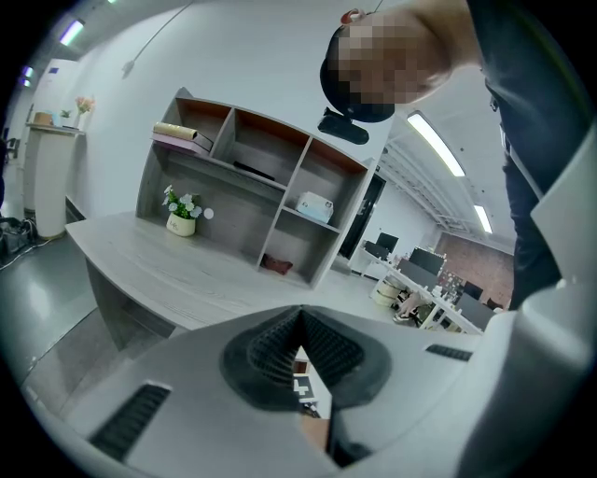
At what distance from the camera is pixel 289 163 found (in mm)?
537

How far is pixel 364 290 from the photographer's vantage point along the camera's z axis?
275.6cm

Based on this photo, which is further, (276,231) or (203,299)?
(276,231)

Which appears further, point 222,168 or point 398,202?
point 398,202

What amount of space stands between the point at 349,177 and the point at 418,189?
4006 millimetres

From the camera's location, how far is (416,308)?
1.95 m

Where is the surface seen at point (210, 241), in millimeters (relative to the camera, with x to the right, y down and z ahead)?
(-395, 14, 563)

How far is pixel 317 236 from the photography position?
2.072ft

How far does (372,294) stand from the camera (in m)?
2.54

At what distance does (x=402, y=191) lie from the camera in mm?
3382

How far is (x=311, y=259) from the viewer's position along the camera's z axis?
64.8cm

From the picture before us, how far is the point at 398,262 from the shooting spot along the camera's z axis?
2.25m

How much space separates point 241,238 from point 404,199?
4500 millimetres

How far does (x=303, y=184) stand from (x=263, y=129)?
11.05 inches

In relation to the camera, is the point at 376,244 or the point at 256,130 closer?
the point at 256,130

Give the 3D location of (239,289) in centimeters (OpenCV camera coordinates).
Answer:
(-17.5, 15.1, 37.8)

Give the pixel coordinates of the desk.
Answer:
(169, 272)

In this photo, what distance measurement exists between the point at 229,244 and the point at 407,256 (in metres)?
3.02
